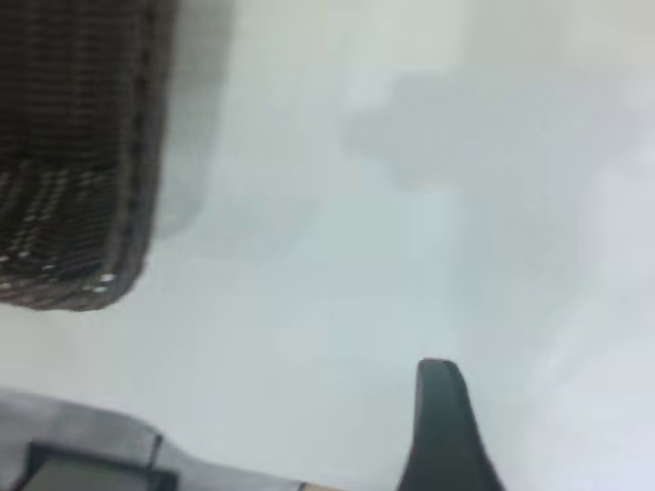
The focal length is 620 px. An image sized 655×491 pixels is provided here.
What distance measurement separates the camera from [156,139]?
270 millimetres

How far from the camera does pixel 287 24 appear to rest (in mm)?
326

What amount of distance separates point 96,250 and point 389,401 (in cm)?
21.2

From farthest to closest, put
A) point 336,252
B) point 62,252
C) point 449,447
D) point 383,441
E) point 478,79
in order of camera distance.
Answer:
point 383,441 > point 336,252 > point 478,79 > point 62,252 > point 449,447

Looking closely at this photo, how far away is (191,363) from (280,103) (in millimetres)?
177

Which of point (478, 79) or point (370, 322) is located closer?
point (478, 79)

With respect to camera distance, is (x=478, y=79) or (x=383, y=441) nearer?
(x=478, y=79)

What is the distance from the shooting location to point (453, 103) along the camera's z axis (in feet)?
1.10

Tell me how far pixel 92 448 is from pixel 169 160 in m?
0.58

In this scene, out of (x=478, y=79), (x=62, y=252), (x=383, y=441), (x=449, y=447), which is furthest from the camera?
(x=383, y=441)

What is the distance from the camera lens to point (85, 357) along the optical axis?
0.41 m

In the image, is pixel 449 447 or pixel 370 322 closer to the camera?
pixel 449 447

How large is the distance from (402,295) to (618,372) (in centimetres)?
14.2

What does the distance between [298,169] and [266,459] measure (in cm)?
20.4

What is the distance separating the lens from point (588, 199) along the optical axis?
1.144ft

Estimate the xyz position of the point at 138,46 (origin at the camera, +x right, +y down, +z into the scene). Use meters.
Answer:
(-0.074, -0.082, 0.252)

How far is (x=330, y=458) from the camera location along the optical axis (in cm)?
42.3

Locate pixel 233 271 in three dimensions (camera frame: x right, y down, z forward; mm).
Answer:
(-54, 13, 380)

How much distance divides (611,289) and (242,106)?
0.24 metres

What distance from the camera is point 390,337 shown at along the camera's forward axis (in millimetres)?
388

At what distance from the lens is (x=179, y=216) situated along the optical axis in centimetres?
37.0

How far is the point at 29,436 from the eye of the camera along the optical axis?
2.651ft

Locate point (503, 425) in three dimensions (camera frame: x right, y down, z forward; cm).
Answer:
(11.7, 11.3, 40.5)
